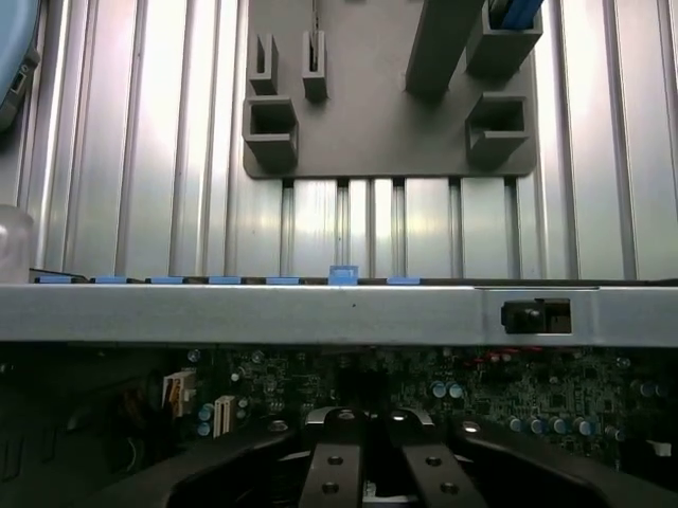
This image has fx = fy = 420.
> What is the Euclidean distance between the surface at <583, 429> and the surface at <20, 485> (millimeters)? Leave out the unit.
281
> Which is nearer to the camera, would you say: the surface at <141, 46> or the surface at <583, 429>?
surface at <583, 429>
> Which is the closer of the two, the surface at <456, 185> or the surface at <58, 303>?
surface at <58, 303>
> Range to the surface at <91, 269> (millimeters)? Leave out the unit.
297
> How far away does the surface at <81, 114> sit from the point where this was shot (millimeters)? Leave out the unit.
315
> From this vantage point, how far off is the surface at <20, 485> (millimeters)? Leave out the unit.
152
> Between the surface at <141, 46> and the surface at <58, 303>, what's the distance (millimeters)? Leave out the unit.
277
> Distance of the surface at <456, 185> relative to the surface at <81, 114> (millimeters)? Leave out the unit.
287
